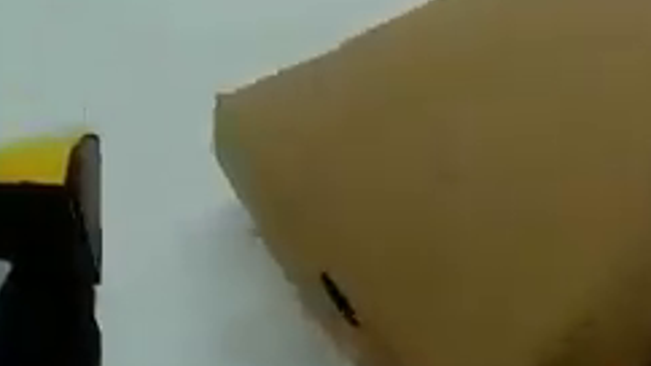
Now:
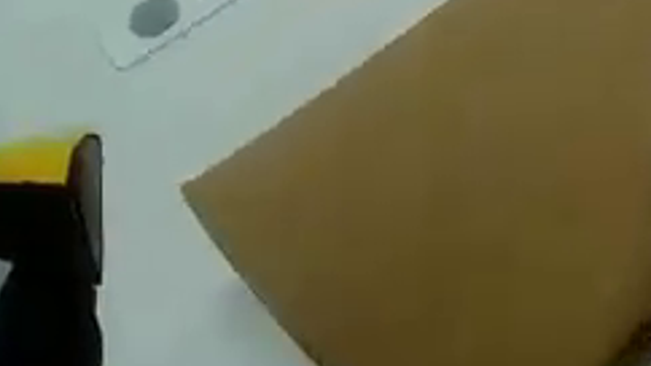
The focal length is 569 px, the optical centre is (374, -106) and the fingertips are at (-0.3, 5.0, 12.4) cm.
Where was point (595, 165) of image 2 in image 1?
[609, 163]
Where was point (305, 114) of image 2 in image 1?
[336, 57]
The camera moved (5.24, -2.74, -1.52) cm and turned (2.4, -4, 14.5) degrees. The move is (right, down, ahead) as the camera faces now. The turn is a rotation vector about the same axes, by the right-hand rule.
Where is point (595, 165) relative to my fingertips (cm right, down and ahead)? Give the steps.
Same point in image 1: (609, 163)
Lens distortion: too large to triangulate
Depth ≈ 18.0 cm
Right of the camera ≈ 8.1 cm
Down from the camera ≈ 9.9 cm
Offset = (right, down, depth) - fingertips = (8.1, 9.9, 18.0) - (-0.3, 5.0, 12.4) = (8.4, 4.9, 5.6) cm
Between the fingers? no
